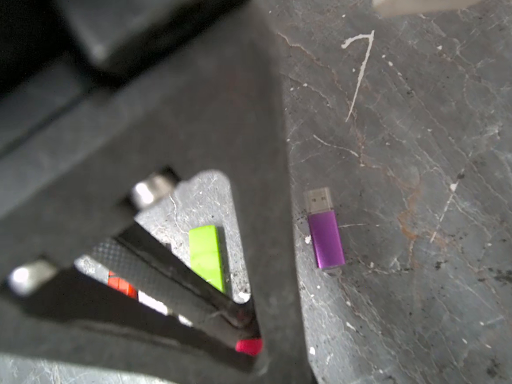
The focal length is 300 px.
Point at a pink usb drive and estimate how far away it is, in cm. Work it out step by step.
Location: (319, 203)
Edge pixels: (315, 189), (331, 267)
Span in pixels = √((331 - 315)² + (267 - 189)²) = 80 px
Actual span ≈ 4.8 cm
Distance = focal length · actual span / span in pixels = 300 · 4.8 / 80 = 18.0 cm
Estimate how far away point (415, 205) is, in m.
0.19
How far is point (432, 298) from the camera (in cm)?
17.4
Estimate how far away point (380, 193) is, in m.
0.19
